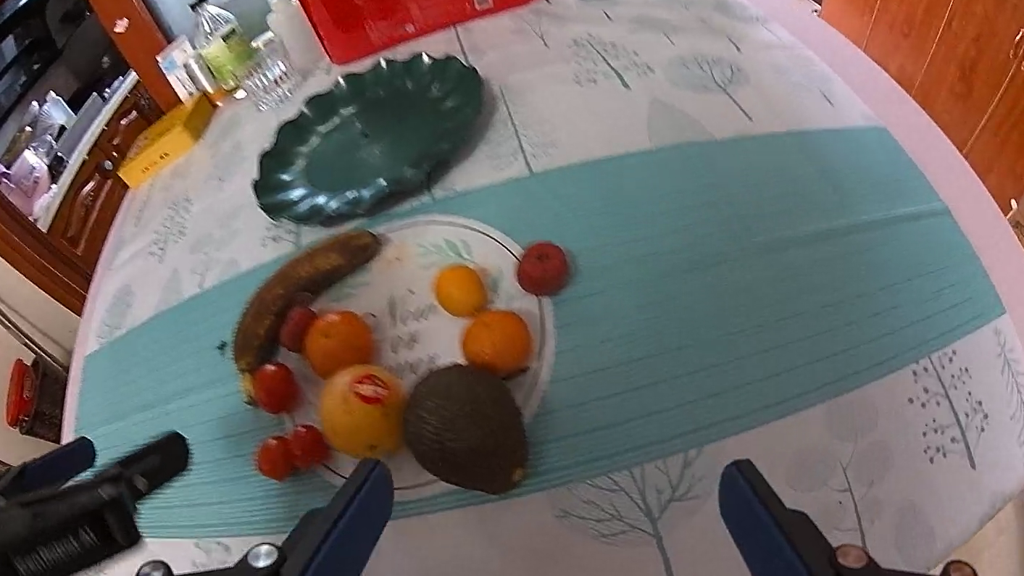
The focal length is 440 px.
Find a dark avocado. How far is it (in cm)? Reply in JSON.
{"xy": [467, 429], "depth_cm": 20.1}
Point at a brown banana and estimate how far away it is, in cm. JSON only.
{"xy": [297, 285], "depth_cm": 27.6}
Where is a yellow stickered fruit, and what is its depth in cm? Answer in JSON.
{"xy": [361, 411], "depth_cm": 20.9}
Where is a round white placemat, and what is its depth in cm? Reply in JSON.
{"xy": [481, 240], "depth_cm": 30.6}
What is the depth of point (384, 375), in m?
0.231
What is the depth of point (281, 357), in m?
0.283
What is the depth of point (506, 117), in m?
0.364
